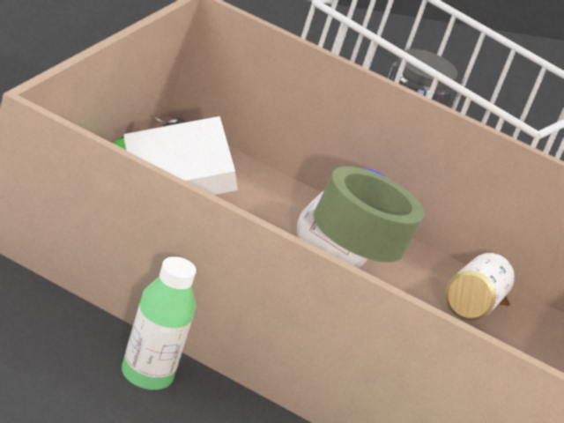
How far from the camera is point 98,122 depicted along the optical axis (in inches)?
60.61

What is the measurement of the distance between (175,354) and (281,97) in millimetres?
466

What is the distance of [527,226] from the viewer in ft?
5.201

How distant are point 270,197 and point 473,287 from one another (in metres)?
0.300

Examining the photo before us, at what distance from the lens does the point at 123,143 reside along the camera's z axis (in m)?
1.527

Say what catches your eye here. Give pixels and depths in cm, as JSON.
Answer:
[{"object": "can", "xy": [479, 286], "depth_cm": 144.3}, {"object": "bottle", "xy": [161, 326], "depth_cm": 125.6}]

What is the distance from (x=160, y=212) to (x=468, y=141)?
0.431m

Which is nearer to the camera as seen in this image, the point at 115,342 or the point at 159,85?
the point at 115,342

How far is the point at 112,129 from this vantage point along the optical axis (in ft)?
5.204

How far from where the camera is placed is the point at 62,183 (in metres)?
1.336

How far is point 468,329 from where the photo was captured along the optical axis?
47.80 inches

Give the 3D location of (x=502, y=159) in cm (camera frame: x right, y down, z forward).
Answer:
(24.6, -5.8, 156.6)

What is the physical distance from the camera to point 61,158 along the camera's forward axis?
4.345ft

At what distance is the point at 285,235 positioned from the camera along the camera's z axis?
1.256 meters

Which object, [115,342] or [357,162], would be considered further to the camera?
[357,162]

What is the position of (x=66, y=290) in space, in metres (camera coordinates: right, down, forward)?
(-0.212, 0.078, 1.383)

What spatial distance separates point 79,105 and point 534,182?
0.507 m
